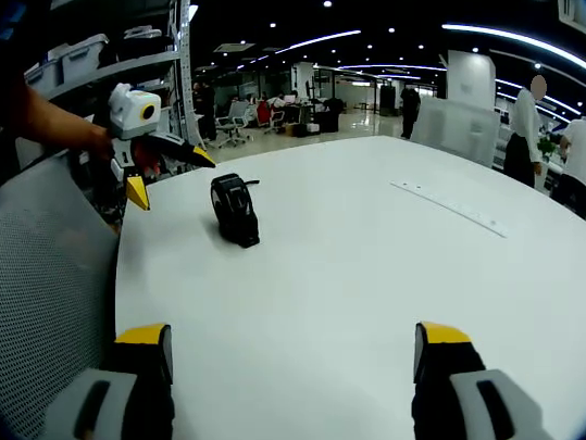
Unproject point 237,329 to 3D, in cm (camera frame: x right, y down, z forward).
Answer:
(-5.4, 10.7, 20.1)

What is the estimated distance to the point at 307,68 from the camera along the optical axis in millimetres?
5005

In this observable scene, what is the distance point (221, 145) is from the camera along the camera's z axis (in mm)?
3951

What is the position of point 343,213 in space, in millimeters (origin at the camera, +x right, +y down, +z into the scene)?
(86, -11, 388)

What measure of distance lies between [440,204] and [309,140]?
3.888 m

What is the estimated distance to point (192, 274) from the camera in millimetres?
268

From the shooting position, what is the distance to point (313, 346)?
184 millimetres

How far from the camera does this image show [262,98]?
4.959 meters

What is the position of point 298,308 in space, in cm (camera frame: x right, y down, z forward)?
(0.5, 9.1, 22.5)

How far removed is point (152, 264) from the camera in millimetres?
283

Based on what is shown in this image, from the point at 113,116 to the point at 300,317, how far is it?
36.2 centimetres

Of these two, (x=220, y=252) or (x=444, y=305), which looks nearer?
(x=444, y=305)

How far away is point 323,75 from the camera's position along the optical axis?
502.6 centimetres

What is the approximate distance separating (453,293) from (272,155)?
64.8 centimetres

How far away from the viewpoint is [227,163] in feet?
2.235

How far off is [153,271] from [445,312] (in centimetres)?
36.7

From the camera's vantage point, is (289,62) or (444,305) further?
(289,62)

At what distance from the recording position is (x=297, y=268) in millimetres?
276

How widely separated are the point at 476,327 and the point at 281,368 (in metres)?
0.208

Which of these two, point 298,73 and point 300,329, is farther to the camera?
point 298,73

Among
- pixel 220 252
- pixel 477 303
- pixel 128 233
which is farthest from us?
pixel 128 233

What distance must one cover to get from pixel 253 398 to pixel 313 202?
13.46 inches

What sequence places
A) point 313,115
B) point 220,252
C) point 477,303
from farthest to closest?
point 313,115 → point 220,252 → point 477,303
